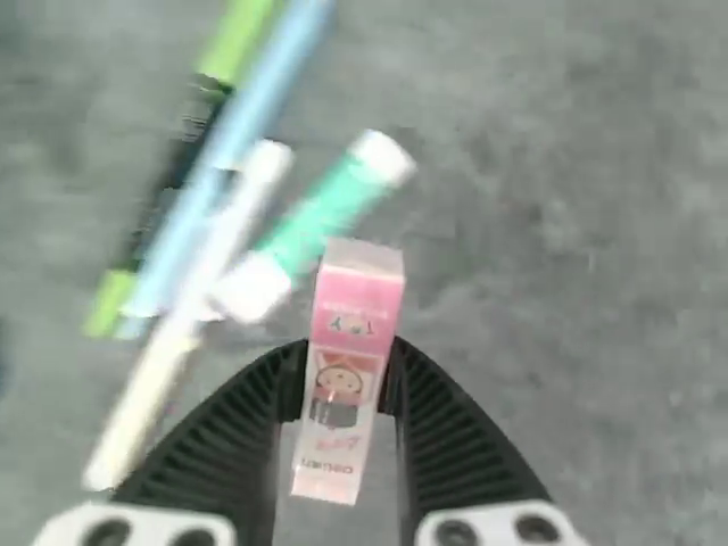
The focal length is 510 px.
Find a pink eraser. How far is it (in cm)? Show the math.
Position in the image: (355, 296)
Endpoints: (306, 365), (383, 377)
Apparent size = sqrt((383 - 306)^2 + (377 - 365)^2) = 78 px
Physical size: about 1.8 cm
Distance = focal length * physical size / apparent size = 510 * 1.8 / 78 = 11.8 cm
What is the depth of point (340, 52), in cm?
19.7
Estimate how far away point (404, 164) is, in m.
0.200
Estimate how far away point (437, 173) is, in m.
0.202
